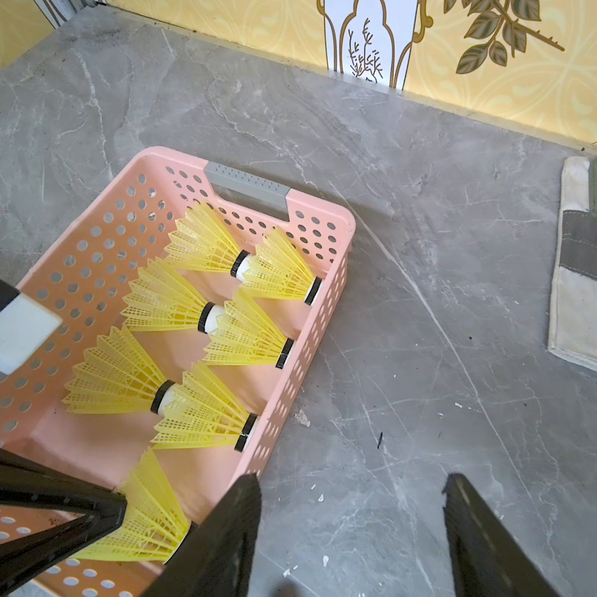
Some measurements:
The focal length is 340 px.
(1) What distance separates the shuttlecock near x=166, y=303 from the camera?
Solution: Approximately 287 mm.
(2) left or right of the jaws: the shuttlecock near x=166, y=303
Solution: Left.
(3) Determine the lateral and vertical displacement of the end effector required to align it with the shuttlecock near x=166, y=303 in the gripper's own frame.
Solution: 155 mm left, 42 mm down.
